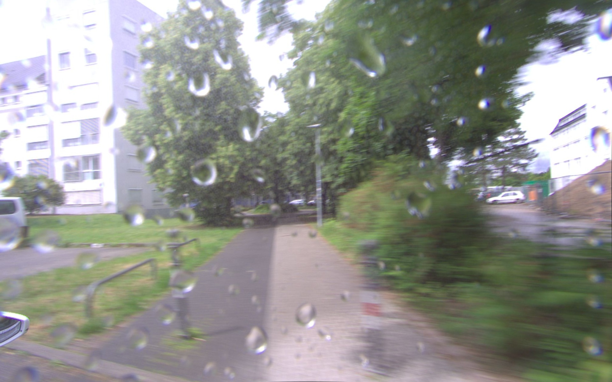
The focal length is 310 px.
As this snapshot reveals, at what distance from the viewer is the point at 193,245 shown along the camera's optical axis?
29.6 feet

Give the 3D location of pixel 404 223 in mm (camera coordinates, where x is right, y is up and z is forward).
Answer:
(1483, -391, 4737)

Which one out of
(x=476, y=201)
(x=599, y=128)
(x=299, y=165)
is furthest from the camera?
(x=599, y=128)

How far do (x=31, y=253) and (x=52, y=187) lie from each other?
763 inches

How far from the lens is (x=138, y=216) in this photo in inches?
1045

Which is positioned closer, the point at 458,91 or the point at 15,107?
the point at 458,91

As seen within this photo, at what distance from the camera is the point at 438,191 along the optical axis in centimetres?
518

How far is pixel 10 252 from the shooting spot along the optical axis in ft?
32.5

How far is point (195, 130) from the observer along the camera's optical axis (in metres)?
15.1

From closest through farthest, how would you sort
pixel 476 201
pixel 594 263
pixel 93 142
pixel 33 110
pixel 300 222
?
pixel 476 201
pixel 594 263
pixel 300 222
pixel 93 142
pixel 33 110

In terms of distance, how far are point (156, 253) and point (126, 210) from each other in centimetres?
2421

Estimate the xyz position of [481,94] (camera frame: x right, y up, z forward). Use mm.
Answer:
(1394, 787, 2488)

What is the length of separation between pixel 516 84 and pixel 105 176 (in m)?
32.1

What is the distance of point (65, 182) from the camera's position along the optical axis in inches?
1145

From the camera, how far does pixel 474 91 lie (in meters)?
2.58

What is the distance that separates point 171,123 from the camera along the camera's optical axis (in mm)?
15037

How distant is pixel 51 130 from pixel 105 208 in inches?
370

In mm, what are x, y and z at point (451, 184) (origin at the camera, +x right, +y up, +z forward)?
(2548, 205, 5504)

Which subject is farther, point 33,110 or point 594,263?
point 33,110

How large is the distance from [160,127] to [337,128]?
949 cm

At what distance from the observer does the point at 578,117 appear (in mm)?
73870

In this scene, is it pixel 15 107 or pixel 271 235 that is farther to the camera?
pixel 15 107

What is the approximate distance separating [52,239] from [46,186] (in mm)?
16167
